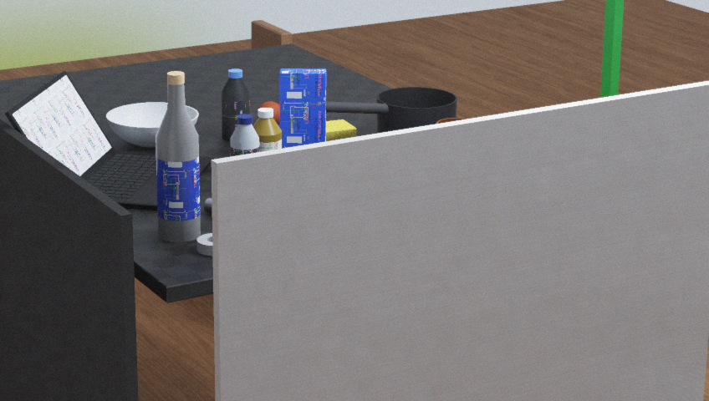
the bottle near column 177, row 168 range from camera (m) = 3.10
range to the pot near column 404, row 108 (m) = 3.64
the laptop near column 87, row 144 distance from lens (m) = 3.52
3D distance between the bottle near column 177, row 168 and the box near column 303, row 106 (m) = 0.49
